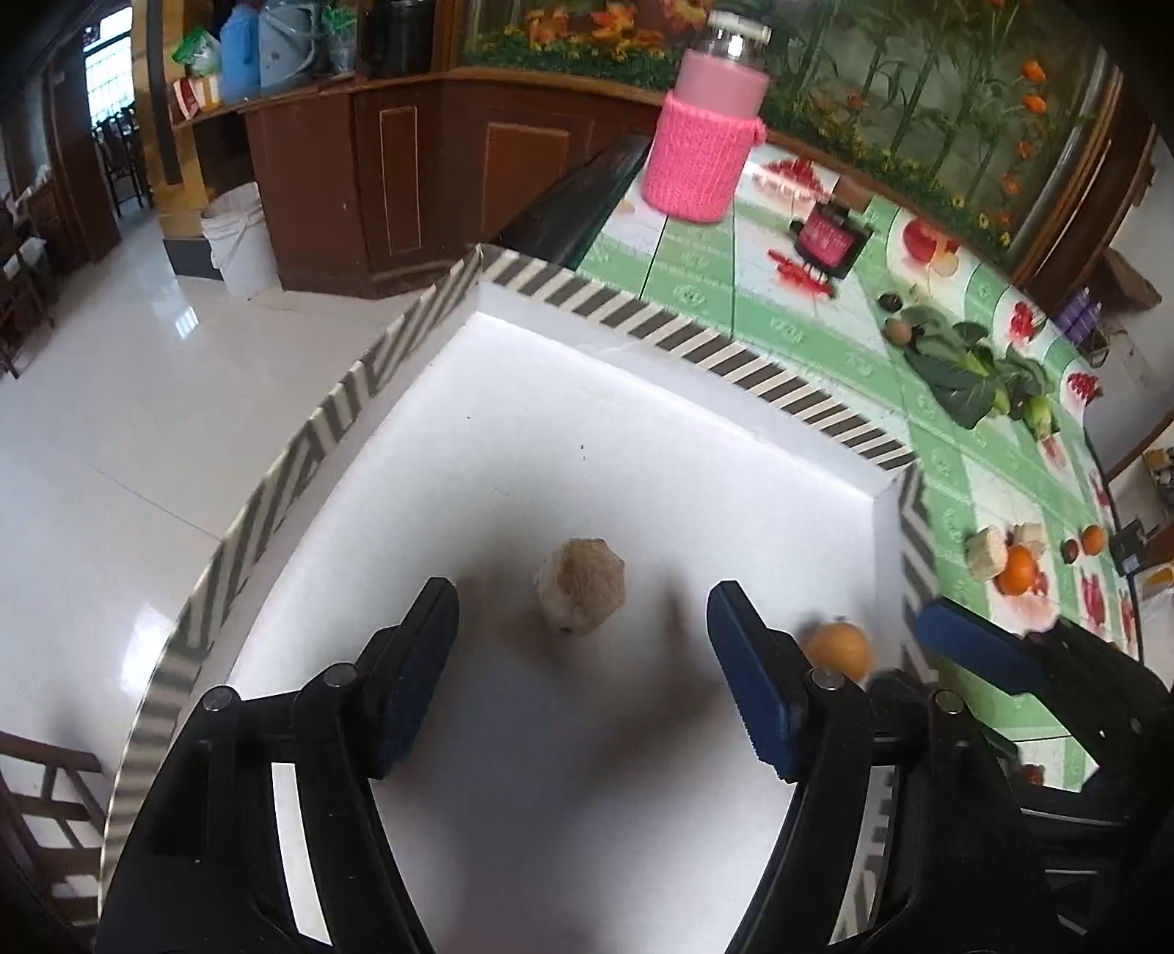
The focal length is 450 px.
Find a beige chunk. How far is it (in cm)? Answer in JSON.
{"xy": [580, 577], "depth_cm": 12.5}
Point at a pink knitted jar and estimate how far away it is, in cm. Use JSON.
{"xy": [698, 147], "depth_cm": 26.4}
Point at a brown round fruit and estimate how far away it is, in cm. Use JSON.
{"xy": [841, 647], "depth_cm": 12.7}
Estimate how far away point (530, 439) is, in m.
0.169
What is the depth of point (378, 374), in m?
0.138
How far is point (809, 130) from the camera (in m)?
0.792
